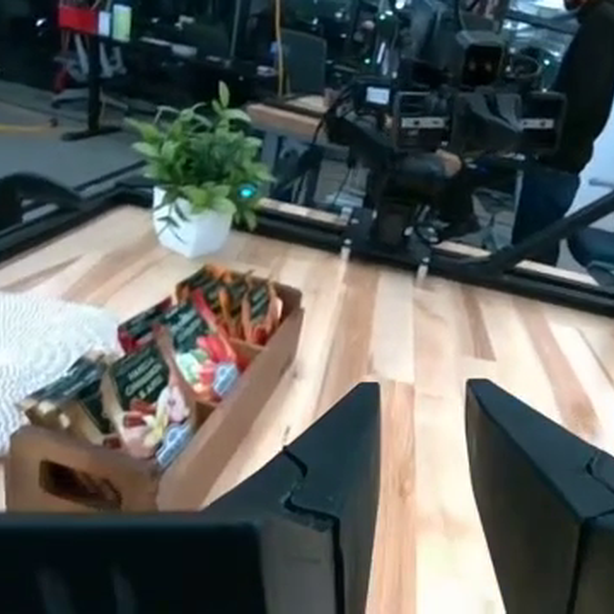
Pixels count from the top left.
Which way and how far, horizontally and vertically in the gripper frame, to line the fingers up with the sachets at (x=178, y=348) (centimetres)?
13.3 cm left / 8.1 cm down
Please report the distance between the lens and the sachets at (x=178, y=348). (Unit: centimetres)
33.9 cm
